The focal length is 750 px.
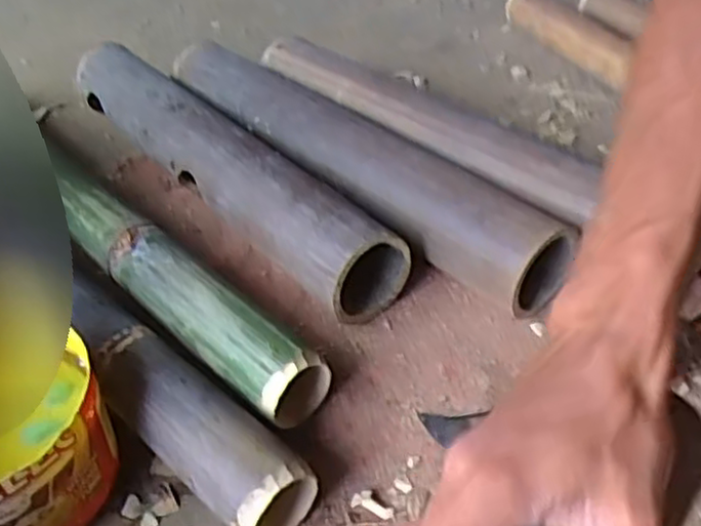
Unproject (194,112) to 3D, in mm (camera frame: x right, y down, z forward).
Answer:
(-156, -150, 746)

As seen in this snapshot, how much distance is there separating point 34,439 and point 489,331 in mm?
356

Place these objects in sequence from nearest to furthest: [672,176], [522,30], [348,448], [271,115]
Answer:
1. [672,176]
2. [348,448]
3. [271,115]
4. [522,30]

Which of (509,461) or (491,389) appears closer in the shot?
(509,461)

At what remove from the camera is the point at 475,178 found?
25.21 inches

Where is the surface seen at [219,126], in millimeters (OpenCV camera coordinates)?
(-127, -132, 727)

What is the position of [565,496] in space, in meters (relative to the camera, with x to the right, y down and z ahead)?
(0.075, 0.082, 0.269)

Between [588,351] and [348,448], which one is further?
[348,448]

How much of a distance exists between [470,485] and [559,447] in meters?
0.03

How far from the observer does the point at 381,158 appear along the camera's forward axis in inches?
26.55

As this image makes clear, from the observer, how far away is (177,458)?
0.50 meters

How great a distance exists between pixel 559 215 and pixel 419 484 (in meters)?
0.23

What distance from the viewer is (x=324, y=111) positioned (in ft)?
2.43

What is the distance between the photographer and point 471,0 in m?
1.05

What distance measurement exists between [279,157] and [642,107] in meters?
0.41

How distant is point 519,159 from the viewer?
0.65m

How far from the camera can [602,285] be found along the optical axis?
307 millimetres

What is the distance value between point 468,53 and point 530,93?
125 mm

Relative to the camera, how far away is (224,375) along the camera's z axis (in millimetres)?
555

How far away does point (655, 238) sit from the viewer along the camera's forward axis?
29.9 centimetres

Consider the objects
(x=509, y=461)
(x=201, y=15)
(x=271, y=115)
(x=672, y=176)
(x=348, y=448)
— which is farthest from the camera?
(x=201, y=15)

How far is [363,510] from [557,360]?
25.6cm
